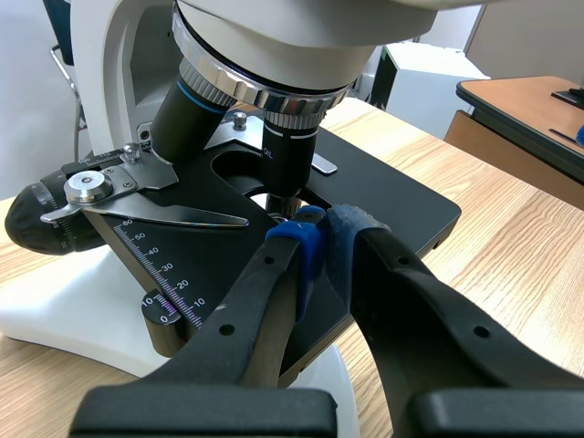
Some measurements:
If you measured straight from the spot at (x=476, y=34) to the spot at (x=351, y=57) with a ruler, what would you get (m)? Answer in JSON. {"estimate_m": 2.510}
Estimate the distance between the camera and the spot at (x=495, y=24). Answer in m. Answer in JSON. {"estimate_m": 2.017}
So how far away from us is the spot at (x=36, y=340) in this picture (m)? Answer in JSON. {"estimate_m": 0.260}
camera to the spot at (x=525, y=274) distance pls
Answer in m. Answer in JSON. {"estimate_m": 0.418}
